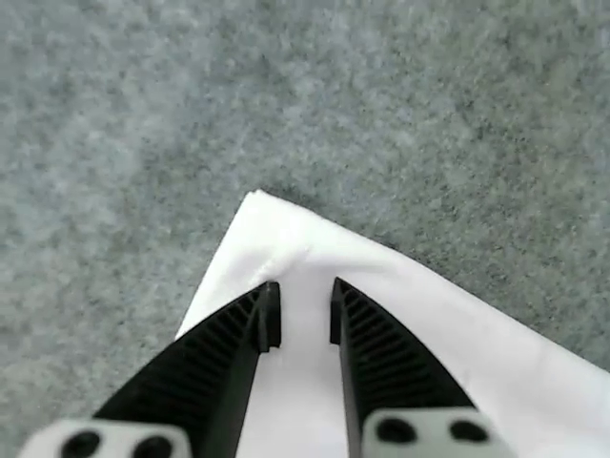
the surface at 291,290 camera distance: 0.123 m
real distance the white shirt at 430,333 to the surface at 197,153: 0.086 m
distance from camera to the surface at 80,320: 0.118 m
